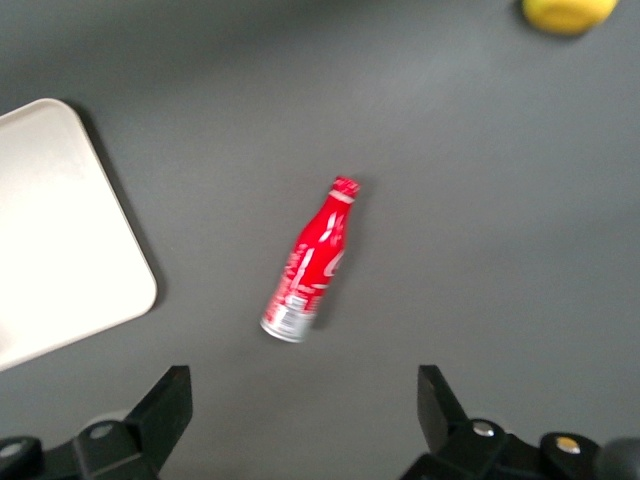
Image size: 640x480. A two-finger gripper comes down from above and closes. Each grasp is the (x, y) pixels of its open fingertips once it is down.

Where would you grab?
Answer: [[284, 245], [344, 271]]

